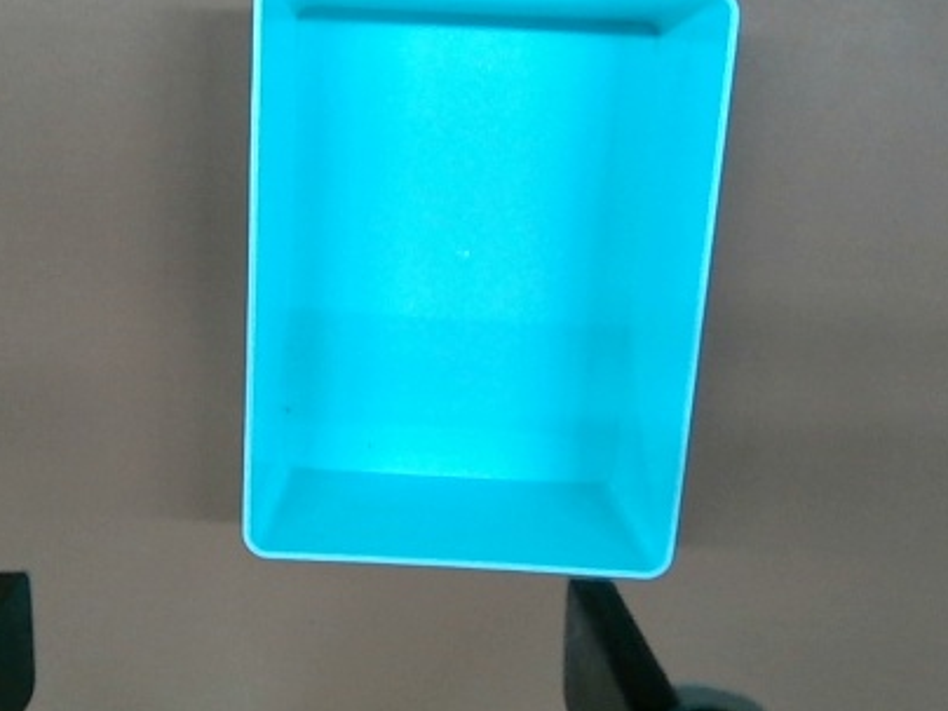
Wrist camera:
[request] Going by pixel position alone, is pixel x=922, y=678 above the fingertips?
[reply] No
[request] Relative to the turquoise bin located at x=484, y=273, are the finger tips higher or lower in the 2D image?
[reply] Lower
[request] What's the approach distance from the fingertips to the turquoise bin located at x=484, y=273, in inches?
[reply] Approx. 15.9 inches
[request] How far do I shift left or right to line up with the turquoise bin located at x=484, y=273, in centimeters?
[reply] Right: 8.7 centimeters
